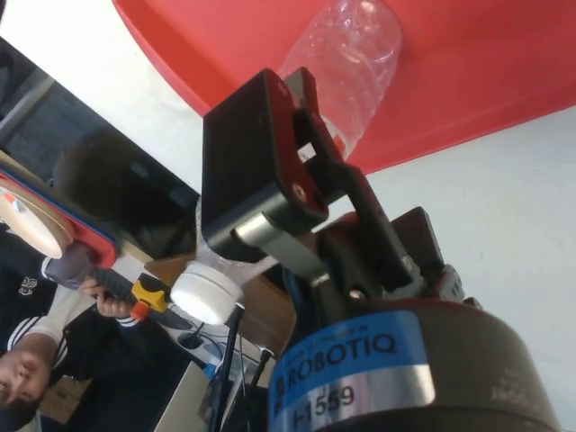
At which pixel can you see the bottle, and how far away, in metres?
(355, 62), 0.330 metres

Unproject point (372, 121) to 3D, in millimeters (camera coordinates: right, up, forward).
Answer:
(68, 85, 448)

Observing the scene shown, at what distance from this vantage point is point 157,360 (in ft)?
5.796

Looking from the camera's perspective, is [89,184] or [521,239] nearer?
[521,239]

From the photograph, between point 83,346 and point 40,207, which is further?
point 83,346

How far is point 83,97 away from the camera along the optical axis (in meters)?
0.635

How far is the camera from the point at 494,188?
45.7cm

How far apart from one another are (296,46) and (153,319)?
1400mm

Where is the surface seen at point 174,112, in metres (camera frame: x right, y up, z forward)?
(-0.121, 0.119, 0.577)

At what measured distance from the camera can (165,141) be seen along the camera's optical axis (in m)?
0.638

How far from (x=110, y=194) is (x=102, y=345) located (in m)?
0.487

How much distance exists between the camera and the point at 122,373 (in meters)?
1.823

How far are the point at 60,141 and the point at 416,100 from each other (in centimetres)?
246.8

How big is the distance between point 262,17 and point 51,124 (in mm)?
2319

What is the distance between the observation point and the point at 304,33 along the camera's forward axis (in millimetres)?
356

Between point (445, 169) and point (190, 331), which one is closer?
point (445, 169)

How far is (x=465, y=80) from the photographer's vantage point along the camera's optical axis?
1.228ft

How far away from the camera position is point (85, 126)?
2.326m
